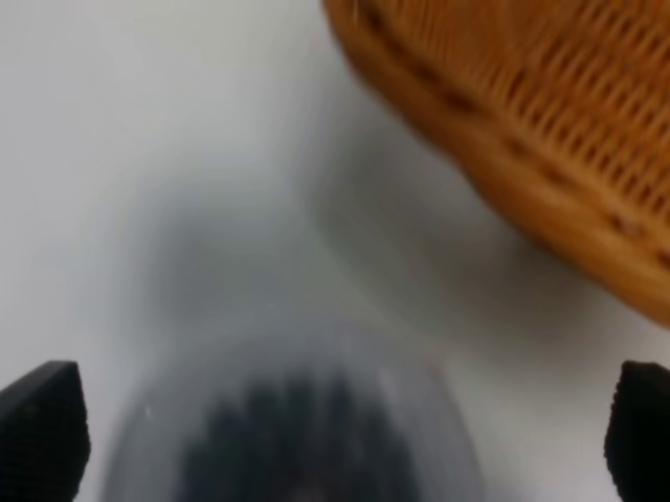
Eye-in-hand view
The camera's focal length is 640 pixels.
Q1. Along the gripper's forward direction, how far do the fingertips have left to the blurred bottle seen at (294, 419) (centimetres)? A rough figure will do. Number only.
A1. 8

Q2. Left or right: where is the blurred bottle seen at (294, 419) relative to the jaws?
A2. left

